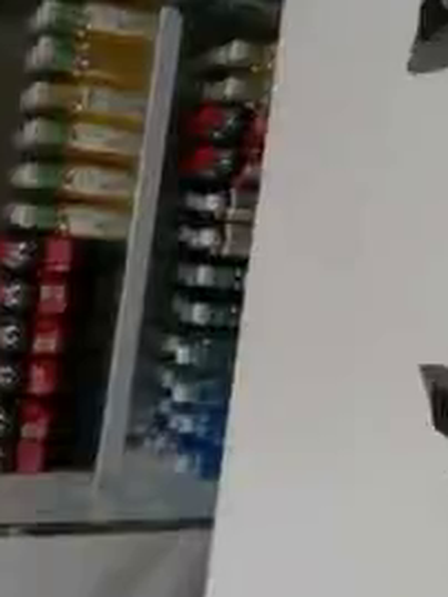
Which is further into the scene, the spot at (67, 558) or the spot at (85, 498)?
the spot at (67, 558)
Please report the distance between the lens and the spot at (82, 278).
135 centimeters
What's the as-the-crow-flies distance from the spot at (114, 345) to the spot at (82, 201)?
26 centimeters
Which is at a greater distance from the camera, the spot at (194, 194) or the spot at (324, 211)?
the spot at (194, 194)
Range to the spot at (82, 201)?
133 centimeters
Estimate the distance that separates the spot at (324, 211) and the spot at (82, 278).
89 centimeters
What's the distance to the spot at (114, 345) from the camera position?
134 centimeters
